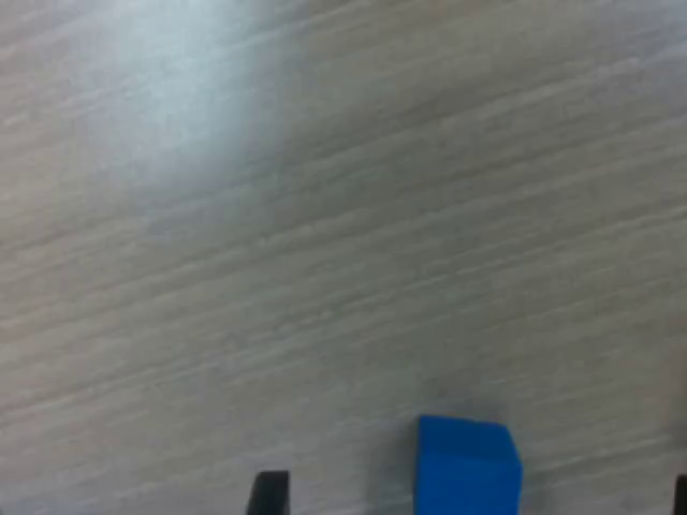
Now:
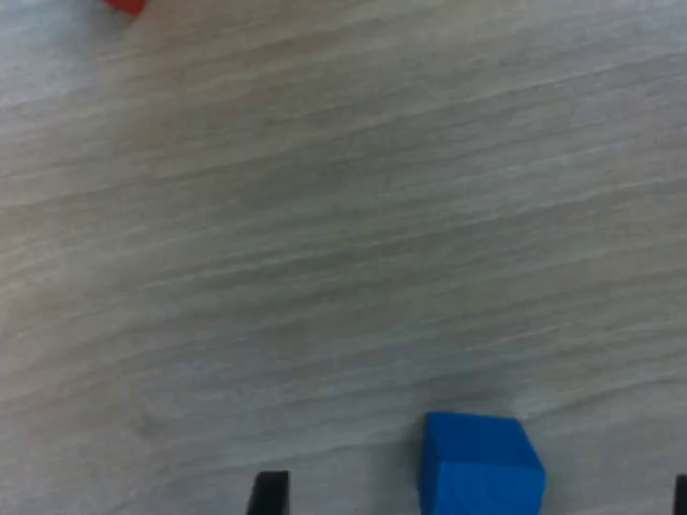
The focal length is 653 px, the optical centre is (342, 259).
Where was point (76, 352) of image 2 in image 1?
out of view
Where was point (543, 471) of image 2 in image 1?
moved
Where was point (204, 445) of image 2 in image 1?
out of view
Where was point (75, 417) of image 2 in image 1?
out of view
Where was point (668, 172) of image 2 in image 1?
out of view
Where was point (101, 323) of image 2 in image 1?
out of view
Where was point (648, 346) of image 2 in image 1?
out of view
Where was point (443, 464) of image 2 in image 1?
moved
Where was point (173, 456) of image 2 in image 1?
out of view
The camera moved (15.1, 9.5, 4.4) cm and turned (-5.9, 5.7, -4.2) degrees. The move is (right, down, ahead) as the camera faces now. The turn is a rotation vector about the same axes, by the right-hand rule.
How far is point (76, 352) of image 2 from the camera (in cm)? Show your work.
In image 1: out of view, so can't triangulate
Depth by eye ≈ 17.5 cm
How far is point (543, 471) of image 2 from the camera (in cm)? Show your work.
In image 1: it moved, so can't triangulate
Depth by eye ≈ 15.4 cm
